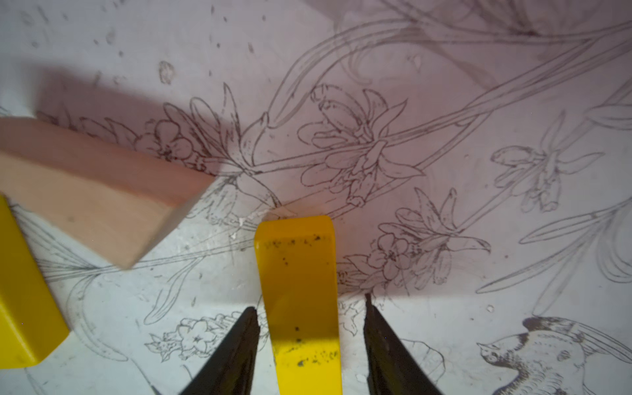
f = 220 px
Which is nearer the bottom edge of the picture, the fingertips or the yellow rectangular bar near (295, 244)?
The fingertips
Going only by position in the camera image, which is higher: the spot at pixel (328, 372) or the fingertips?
The fingertips
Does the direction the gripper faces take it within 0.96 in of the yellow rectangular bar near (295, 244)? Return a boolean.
False
